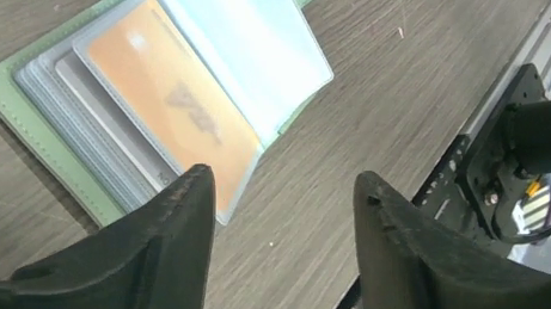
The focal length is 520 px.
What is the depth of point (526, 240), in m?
0.442
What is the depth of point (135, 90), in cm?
20.6
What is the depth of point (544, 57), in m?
0.564
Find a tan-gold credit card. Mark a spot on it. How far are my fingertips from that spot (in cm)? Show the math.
Where the fingertips would meet: at (281, 179), depth ~ 14.9 cm
Tan-gold credit card: at (140, 54), depth ~ 21.1 cm
Ahead = object depth - fingertip depth = 21.1 - 14.9 = 6.2 cm
Right of the fingertips ~ -5.9 cm
Down from the fingertips ~ -4.4 cm
Straight-line distance = sqrt(ahead**2 + right**2 + down**2) = sqrt(6.2**2 + (-5.9)**2 + (-4.4)**2) = 9.6 cm
